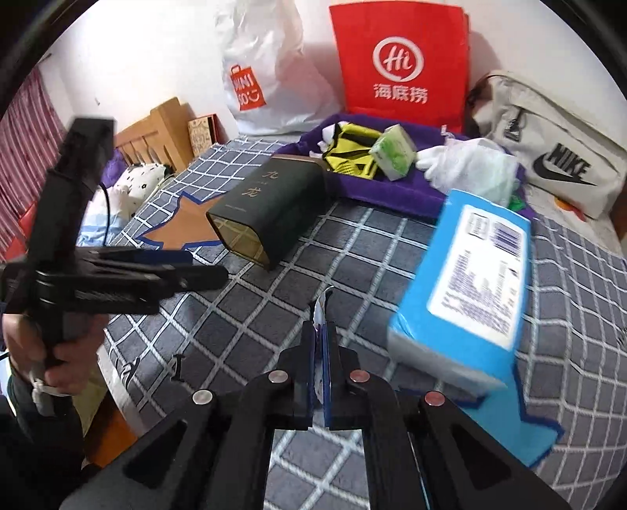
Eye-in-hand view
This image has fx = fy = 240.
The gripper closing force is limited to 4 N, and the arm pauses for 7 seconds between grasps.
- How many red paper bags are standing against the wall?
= There is one red paper bag standing against the wall.
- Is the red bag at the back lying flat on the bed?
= No, the red bag is standing upright against the wall.
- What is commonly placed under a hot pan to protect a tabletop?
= A trivet
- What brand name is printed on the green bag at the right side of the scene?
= The bag at the right is off-white rather than green, and it bears the name NIKE.
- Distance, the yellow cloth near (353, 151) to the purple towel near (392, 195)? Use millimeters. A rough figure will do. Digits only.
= 107
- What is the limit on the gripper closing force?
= The gripper closing force is limited to 4 N.
